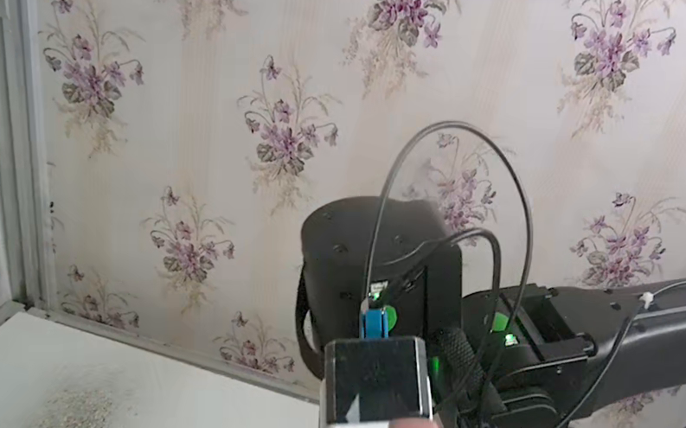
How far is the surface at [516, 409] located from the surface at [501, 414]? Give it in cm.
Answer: That's roughly 0.9 cm.
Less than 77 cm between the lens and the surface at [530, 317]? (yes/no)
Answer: Yes
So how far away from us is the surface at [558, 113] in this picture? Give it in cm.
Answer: Its depth is about 68.1 cm.
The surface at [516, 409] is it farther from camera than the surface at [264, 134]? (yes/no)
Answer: No
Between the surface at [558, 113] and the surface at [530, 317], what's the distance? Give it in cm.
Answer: My estimate is 42.0 cm.
